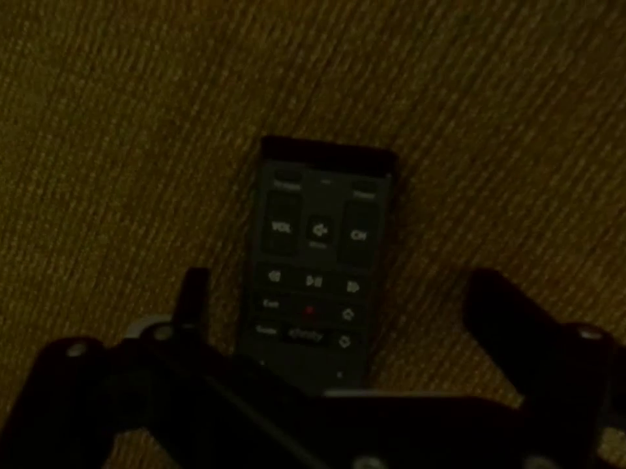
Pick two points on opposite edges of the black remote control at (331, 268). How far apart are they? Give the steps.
Physical span ≈ 4.4 cm
Opposite edges: (247, 258), (383, 275)
Apparent span = √((383 - 247)² + (275 - 258)²) = 137 px
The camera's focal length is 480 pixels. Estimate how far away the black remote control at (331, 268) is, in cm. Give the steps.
Distance from the camera = focal length · physical span / apparent span = 480 · 4.4 / 137 = 15.4 cm
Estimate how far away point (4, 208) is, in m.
0.19
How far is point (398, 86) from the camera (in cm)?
15.2
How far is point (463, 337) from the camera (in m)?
0.17
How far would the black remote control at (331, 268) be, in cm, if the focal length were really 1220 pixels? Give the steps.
Distance from the camera = focal length · physical span / apparent span = 1220 · 4.4 / 137 = 39.2 cm
